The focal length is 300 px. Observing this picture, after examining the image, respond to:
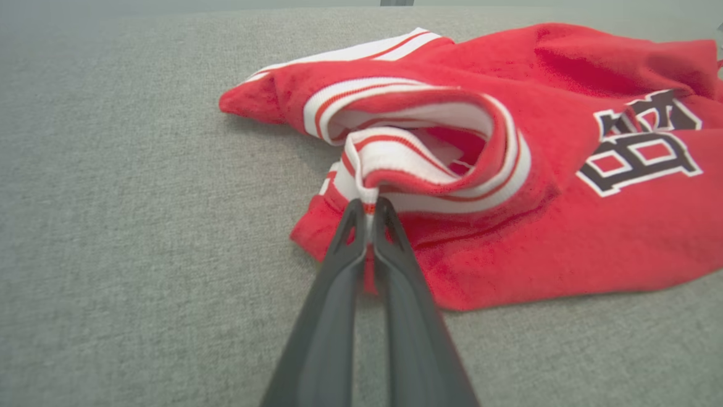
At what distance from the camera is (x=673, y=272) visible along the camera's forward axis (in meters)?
0.133

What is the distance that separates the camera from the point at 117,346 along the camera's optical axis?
4.02 inches

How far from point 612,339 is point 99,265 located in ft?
0.686

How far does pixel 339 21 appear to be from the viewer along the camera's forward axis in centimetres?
26.4

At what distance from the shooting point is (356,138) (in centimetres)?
11.0

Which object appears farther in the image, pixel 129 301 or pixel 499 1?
pixel 499 1

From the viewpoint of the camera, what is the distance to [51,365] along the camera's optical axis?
9.7cm

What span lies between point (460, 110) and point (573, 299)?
97 mm

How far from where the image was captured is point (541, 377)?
113 millimetres

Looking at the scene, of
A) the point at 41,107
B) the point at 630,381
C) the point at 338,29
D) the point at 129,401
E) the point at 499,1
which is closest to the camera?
the point at 129,401

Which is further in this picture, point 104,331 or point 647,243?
point 647,243

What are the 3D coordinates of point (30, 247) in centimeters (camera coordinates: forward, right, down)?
(11.6, -13.7, 1.9)

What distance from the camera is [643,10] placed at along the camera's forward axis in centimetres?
74.0

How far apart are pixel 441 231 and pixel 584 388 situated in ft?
0.257

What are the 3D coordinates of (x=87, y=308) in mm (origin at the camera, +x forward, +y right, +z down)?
(107, -101, 39)

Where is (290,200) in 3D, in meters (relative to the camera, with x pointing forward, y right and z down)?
(0.140, -0.033, -0.002)

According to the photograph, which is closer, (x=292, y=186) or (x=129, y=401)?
(x=129, y=401)

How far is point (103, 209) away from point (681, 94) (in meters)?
0.337

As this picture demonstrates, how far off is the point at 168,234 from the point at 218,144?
0.178ft

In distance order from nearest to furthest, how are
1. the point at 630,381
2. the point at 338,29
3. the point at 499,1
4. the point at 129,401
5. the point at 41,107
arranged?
the point at 129,401 → the point at 630,381 → the point at 41,107 → the point at 338,29 → the point at 499,1

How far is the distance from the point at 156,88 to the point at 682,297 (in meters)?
0.303

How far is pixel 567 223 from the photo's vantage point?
12.8 cm

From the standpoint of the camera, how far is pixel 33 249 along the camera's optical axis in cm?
11.6
